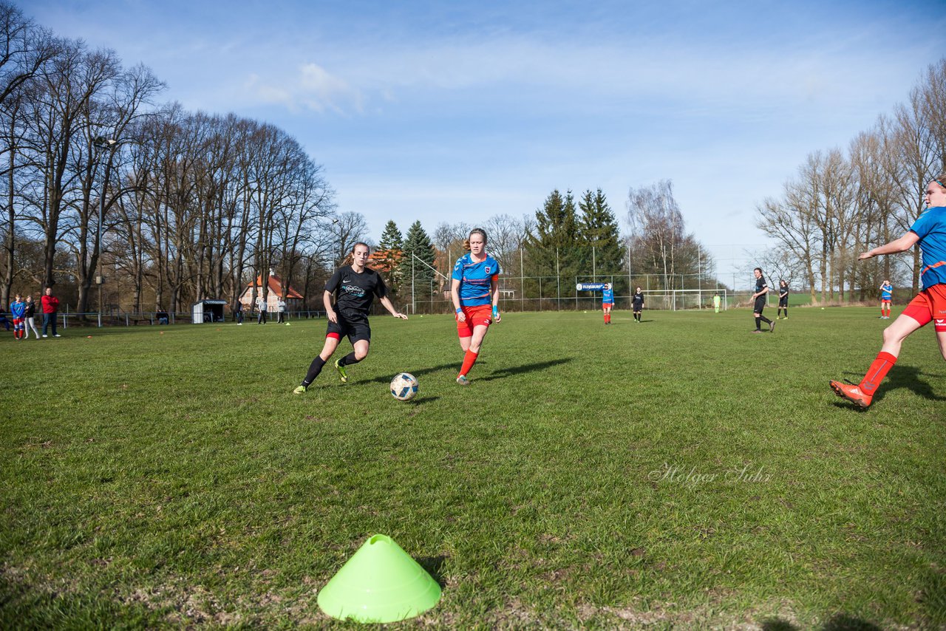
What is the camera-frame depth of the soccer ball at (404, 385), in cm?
662.9
